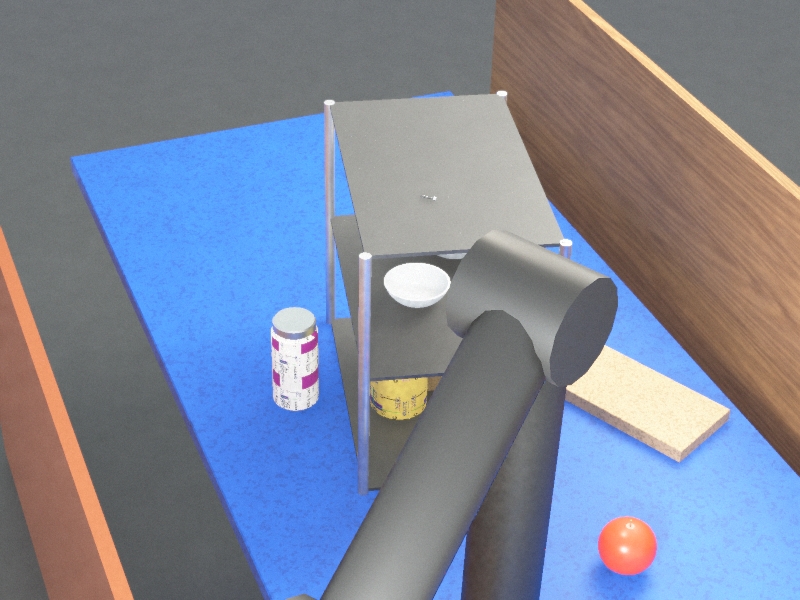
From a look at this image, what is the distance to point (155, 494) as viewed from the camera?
3.00 metres

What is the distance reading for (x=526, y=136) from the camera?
294.4 centimetres

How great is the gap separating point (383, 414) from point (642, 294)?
0.66m

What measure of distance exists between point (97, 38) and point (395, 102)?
2669 mm

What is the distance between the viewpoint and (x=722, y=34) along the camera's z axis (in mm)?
4736

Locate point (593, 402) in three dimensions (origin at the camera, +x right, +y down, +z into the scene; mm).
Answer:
(278, 147, 2200)

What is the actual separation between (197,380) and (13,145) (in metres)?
2.05

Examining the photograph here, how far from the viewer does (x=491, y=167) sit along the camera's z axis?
202.2cm

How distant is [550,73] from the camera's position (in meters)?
2.79

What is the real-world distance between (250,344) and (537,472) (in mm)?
976

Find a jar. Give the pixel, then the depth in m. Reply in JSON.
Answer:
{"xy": [295, 359], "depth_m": 2.142}

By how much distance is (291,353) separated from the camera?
7.006 feet

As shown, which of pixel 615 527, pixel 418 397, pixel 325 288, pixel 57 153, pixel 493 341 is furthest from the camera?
pixel 57 153

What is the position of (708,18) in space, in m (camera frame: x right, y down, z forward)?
(0.971, -0.886, 4.828)

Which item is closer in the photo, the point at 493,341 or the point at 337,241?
the point at 493,341

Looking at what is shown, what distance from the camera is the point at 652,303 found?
2606mm

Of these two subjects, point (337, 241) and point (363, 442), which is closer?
point (363, 442)

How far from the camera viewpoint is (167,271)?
2.48m
